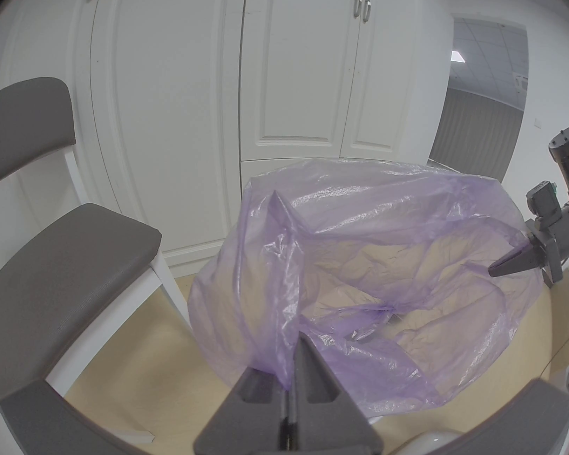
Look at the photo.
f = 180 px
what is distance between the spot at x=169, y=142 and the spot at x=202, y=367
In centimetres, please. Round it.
approx. 66cm
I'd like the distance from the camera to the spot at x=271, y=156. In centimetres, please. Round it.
approx. 59cm
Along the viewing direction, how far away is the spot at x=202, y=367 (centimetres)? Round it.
approx. 42cm
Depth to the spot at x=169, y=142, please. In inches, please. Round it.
approx. 17in
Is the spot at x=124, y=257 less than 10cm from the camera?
no
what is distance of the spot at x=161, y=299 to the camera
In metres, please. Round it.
approx. 0.60m
